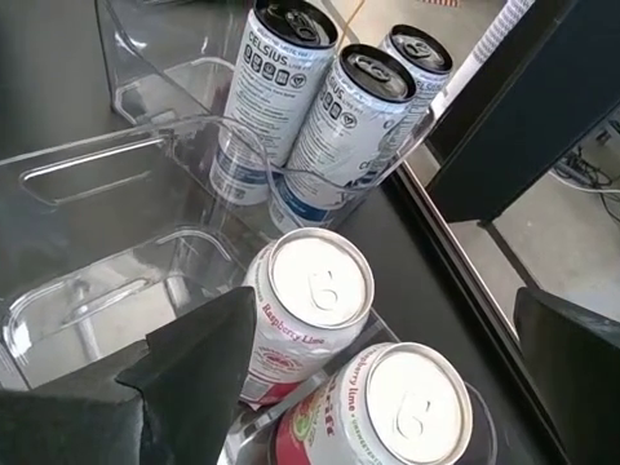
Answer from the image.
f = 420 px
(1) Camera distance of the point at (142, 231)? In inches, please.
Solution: 12.0 inches
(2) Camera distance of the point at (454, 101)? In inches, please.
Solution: 73.4 inches
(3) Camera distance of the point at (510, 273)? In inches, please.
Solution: 67.1 inches
